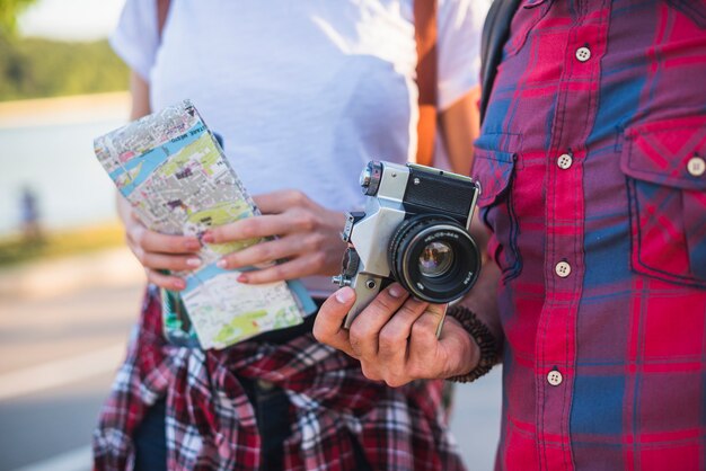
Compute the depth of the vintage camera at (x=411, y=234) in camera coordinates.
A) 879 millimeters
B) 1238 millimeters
A
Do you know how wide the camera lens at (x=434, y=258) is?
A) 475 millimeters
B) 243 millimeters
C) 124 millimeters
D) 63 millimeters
D
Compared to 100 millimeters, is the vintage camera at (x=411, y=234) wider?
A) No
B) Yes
B
